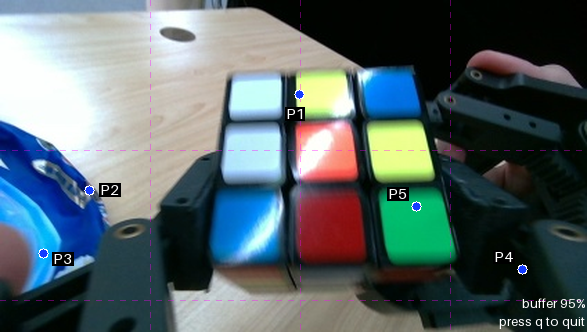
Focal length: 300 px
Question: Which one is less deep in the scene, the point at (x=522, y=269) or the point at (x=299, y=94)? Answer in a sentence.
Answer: Between the point at (x=522, y=269) and the point at (x=299, y=94), the lens is nearest to the point at (x=522, y=269).

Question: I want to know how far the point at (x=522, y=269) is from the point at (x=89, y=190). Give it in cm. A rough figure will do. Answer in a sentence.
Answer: The point at (x=522, y=269) and the point at (x=89, y=190) sit about 21 centimeters from each other.

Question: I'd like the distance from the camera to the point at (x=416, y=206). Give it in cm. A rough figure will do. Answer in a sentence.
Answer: Measured from the camera, the point at (x=416, y=206) is 7 centimeters away.

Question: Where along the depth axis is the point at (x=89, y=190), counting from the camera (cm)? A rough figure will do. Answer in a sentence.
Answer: The depth of the point at (x=89, y=190) is 19 centimeters.

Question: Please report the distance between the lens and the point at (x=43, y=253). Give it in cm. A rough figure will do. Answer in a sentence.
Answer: The photo places the point at (x=43, y=253) at a depth of 16 centimeters.

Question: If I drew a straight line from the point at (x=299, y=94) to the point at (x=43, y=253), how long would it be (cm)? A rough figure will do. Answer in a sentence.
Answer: The estimated distance from the point at (x=43, y=253) to the point at (x=299, y=94) is 17 centimeters.

